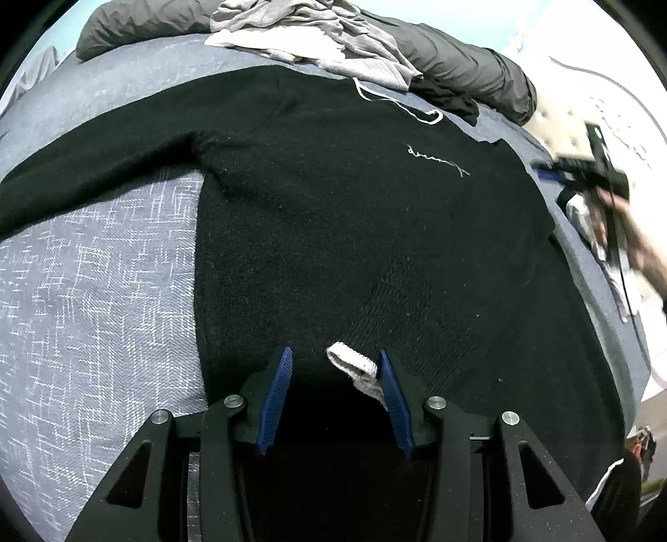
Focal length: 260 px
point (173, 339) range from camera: 0.10 meters
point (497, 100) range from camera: 0.68 meters
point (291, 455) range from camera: 0.09 meters
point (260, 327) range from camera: 0.11 meters
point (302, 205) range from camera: 0.14 meters
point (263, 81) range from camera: 0.20 meters
